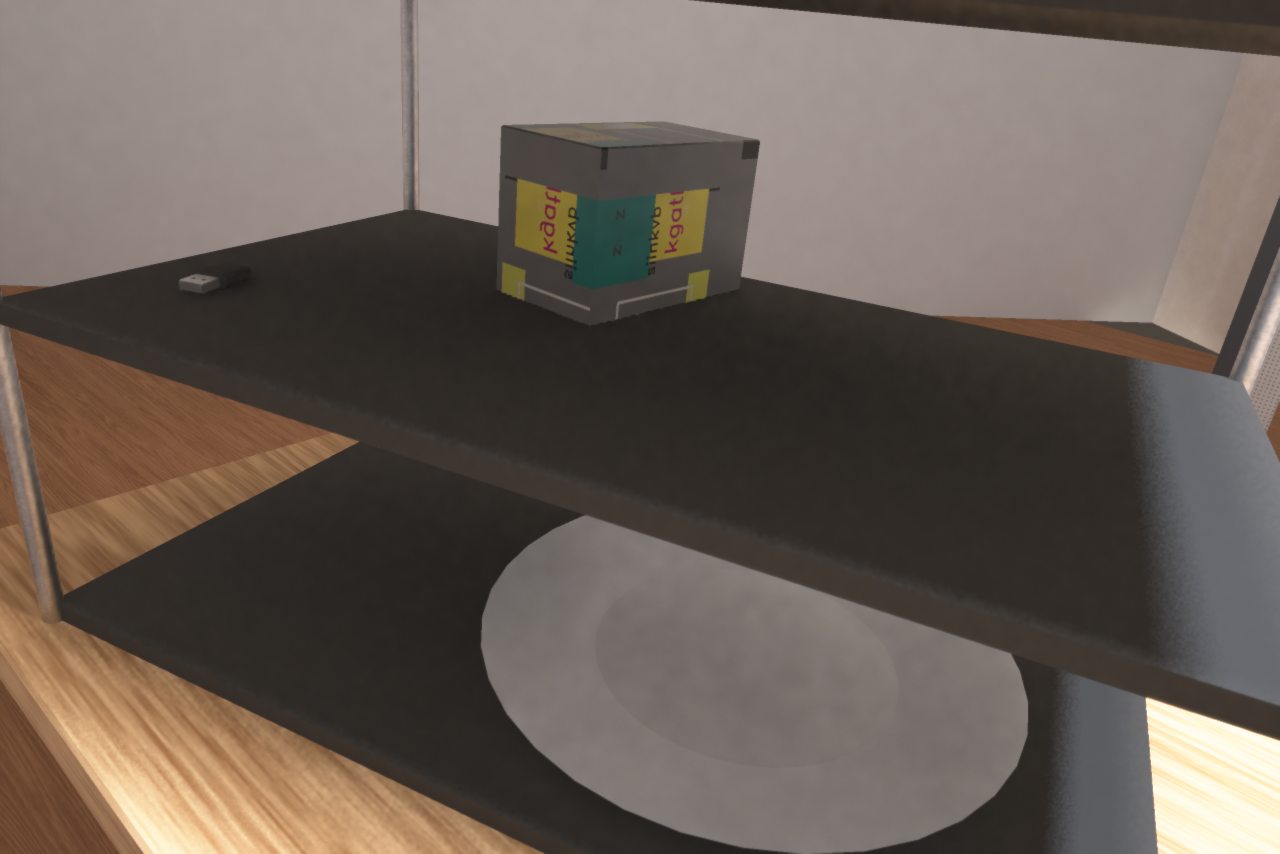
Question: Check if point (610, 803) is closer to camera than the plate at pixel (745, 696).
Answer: Yes.

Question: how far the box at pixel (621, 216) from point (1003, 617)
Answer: 9.7 in.

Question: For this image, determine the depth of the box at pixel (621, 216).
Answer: 16.0 in.

